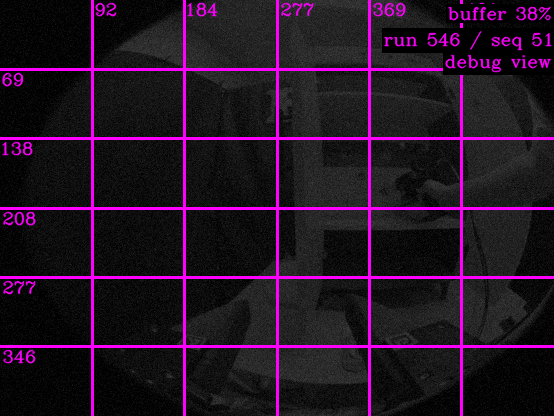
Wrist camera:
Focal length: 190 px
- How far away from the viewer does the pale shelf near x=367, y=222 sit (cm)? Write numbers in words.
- forty-seven centimetres
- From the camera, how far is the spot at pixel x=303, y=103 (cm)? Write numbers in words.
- twenty-three centimetres
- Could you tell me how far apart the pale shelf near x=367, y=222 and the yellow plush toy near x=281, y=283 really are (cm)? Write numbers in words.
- thirty-five centimetres
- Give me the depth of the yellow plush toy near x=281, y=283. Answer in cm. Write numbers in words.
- fifty-six centimetres
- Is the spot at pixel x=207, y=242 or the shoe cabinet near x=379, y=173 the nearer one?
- the shoe cabinet near x=379, y=173
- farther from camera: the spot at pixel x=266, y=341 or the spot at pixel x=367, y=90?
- the spot at pixel x=367, y=90
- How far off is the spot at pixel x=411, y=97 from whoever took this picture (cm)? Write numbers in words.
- thirty-six centimetres
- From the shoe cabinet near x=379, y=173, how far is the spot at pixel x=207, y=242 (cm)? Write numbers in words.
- eighty-nine centimetres
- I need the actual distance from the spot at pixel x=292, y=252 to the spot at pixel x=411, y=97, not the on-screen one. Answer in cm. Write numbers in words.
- ninety-four centimetres
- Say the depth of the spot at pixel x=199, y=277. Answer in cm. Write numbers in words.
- eighty-six centimetres
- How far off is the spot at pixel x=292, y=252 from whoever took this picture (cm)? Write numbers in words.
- ninety-three centimetres
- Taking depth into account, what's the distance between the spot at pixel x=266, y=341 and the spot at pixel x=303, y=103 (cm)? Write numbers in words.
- fifty-nine centimetres
